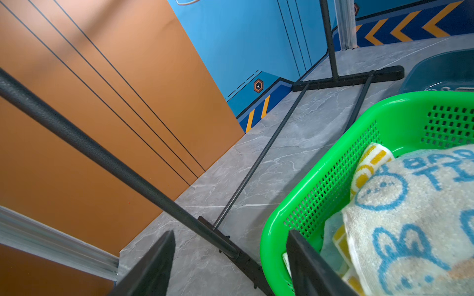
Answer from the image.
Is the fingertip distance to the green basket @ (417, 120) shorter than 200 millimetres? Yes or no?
No
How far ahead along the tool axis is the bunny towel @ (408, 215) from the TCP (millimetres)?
44 millimetres ahead.
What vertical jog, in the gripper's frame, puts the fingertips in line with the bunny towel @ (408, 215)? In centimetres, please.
It's 3.1 centimetres down.
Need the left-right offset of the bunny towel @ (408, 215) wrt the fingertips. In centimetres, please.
Around 15.8 centimetres to the right.
